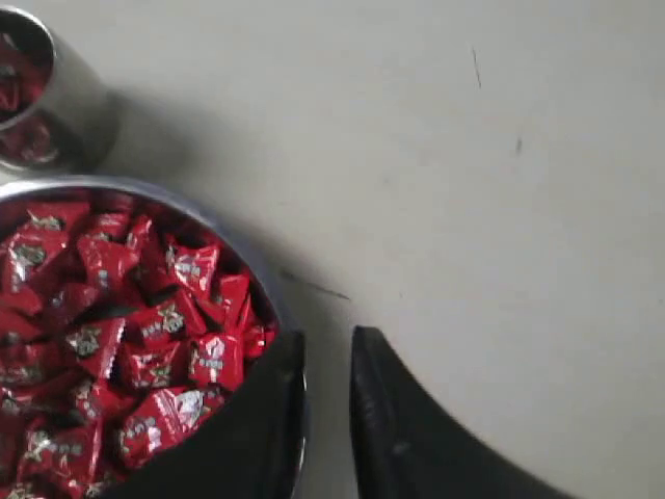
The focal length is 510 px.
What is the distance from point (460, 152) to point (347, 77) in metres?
0.082

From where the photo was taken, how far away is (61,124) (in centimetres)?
24.4

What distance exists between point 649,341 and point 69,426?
0.303 m

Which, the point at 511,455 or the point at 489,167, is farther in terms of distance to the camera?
the point at 489,167

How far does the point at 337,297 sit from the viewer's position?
282 mm

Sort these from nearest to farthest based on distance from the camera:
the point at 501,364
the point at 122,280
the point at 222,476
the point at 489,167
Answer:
the point at 222,476
the point at 122,280
the point at 501,364
the point at 489,167

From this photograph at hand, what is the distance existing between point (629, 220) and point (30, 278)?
0.318m

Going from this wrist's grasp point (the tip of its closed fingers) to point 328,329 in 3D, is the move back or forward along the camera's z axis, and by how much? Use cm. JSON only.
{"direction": "forward", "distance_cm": 15.8}

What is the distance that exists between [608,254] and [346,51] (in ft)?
0.635

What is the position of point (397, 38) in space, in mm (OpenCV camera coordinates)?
(42, -118, 321)

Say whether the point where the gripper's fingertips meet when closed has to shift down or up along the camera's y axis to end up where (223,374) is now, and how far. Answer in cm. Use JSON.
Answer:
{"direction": "down", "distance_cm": 4.0}

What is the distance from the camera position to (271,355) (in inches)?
3.92

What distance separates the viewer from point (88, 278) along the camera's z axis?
25.6 cm

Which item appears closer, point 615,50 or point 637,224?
point 637,224

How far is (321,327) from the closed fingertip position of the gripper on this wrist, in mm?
160

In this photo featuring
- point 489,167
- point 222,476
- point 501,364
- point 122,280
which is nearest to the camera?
point 222,476

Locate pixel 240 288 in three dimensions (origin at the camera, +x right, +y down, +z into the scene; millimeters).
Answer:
(-45, 30, 256)

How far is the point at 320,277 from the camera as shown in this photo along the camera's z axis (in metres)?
0.285

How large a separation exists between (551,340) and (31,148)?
0.280 m

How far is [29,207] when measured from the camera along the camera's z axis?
26.1 cm

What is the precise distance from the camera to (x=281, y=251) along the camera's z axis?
288 mm

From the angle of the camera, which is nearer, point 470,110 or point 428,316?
point 428,316

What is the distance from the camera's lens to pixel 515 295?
284 millimetres

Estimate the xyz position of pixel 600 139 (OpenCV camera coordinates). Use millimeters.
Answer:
(160, -52, 307)

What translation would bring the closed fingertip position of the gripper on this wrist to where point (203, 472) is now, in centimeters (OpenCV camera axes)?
(-1.5, -0.2, -5.6)

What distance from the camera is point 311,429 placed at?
266 mm
